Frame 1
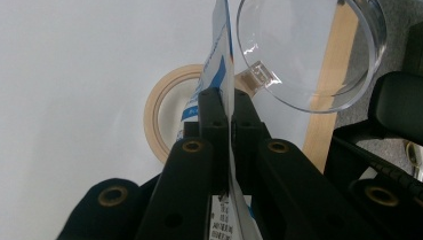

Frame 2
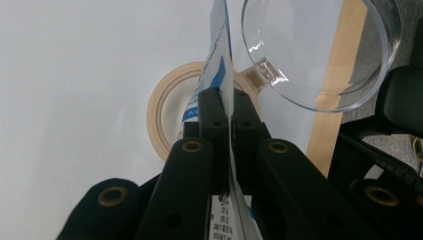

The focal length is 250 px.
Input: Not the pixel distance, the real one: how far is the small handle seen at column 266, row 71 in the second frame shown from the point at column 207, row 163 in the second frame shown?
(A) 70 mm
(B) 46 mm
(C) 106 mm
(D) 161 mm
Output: C
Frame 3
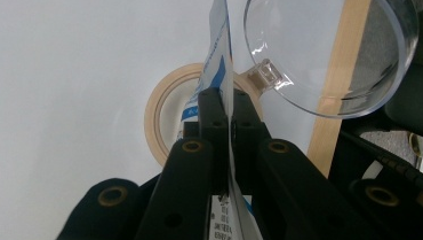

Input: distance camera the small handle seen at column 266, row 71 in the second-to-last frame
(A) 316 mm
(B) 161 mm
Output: B
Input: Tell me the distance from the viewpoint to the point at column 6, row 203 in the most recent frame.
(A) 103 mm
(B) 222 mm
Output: B
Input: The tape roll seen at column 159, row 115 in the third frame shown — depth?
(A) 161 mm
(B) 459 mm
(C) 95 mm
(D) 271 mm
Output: A
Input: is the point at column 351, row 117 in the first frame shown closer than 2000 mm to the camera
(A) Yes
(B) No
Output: A
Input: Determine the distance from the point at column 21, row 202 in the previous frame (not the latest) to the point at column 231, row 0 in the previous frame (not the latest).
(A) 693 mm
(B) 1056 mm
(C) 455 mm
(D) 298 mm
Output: D
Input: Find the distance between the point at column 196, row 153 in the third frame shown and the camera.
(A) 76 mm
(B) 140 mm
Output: A
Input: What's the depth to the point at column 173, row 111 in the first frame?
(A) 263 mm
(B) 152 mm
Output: A
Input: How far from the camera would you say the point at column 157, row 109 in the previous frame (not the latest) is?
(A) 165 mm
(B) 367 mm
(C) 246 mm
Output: A
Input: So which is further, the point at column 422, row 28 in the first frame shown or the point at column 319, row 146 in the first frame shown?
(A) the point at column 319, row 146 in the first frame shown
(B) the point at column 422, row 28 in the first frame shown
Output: B
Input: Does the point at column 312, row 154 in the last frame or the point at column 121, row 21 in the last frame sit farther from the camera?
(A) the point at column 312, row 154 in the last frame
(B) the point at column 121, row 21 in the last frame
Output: A
